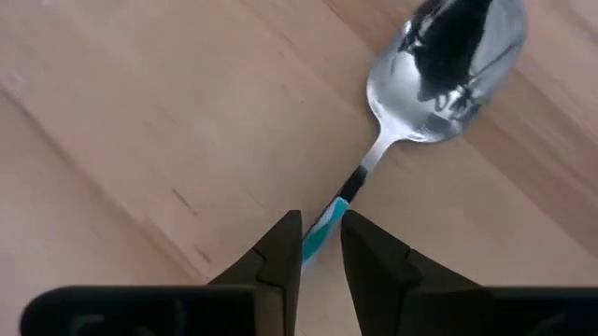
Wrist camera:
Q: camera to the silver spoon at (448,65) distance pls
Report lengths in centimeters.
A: 9.2 cm
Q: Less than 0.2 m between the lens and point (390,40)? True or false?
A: true
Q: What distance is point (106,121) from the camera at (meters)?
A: 0.119 m
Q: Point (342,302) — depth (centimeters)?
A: 11.2 cm
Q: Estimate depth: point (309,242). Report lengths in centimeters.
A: 11.0 cm
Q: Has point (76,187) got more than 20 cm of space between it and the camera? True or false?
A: false
